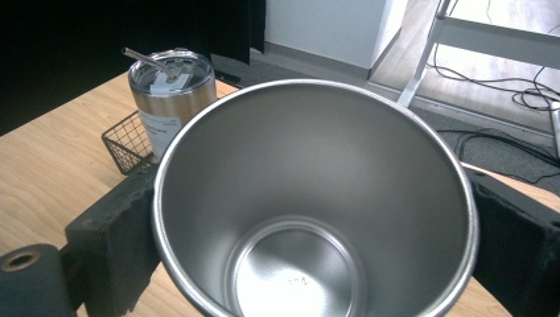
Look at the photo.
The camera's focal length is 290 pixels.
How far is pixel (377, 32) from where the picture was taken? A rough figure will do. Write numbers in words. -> one hundred sixty-six centimetres
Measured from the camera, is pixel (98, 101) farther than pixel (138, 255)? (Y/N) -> Y
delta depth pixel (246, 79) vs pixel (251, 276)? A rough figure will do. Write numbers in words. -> one hundred sixty-nine centimetres
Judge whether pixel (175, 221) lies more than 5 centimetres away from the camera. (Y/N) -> Y
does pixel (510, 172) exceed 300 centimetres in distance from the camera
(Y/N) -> N
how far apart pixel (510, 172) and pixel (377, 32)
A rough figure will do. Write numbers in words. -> one hundred centimetres
